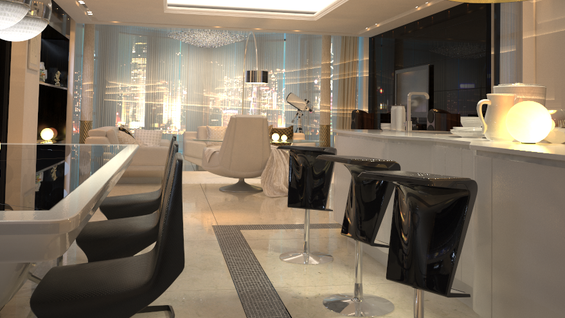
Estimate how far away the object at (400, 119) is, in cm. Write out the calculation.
Opposite edges: (400, 105), (400, 130)
Physical span ≈ 20.1 cm
Apparent span = 130 - 105 = 25 px
Focal length ≈ 570 px
Distance = focal length · physical span / apparent span = 570 · 20.1 / 25 = 458.3 cm
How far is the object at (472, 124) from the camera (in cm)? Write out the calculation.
Opposite edges: (461, 123), (481, 124)
Physical span ≈ 12.3 cm
Apparent span = √((481 - 461)² + (124 - 123)²) = 20 px
Distance = focal length · physical span / apparent span = 570 · 12.3 / 20 = 350.6 cm
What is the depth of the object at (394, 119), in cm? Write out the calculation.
Opposite edges: (394, 105), (392, 130)
Physical span ≈ 20.1 cm
Apparent span = √((394 - 392)² + (130 - 105)²) = 25 px
Distance = focal length · physical span / apparent span = 570 · 20.1 / 25 = 458.3 cm
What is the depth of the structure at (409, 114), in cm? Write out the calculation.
Opposite edges: (412, 91), (410, 132)
Physical span ≈ 31.4 cm
Apparent span = √((412 - 410)² + (132 - 91)²) = 41 px
Distance = focal length · physical span / apparent span = 570 · 31.4 / 41 = 436.5 cm
